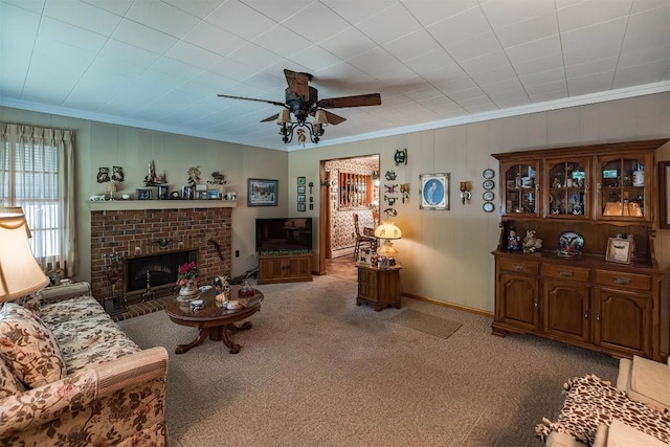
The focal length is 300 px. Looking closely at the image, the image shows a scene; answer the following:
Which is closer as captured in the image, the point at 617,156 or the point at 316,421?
the point at 316,421

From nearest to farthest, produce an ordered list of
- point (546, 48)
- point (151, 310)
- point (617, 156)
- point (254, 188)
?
point (546, 48)
point (617, 156)
point (151, 310)
point (254, 188)

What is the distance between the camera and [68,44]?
2.30 m

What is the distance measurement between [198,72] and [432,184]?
333cm

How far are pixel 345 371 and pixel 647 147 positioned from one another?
342 centimetres

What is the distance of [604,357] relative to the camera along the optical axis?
9.86ft

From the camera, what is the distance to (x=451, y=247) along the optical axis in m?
4.38

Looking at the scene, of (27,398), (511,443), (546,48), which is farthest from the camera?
(546,48)

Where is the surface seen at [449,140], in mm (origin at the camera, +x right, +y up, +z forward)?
(1641, 1184, 4352)

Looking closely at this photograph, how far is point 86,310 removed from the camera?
9.73 ft

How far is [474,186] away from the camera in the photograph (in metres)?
4.14

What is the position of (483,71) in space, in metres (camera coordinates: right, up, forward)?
(1.34, 1.37, 2.75)

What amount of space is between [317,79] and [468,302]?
3.48 metres

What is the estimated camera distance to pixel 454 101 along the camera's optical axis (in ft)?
11.6

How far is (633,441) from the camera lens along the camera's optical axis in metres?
1.13

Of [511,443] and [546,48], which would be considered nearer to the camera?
[511,443]

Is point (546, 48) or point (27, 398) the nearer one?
point (27, 398)

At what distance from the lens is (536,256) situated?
3240 mm

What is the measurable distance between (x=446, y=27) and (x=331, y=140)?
380cm

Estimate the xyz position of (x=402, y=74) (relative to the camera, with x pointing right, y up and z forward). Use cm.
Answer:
(62, 138, 281)

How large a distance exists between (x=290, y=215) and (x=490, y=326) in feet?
14.4

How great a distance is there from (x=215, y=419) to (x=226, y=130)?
4.19 metres

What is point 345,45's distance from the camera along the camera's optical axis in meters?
2.27
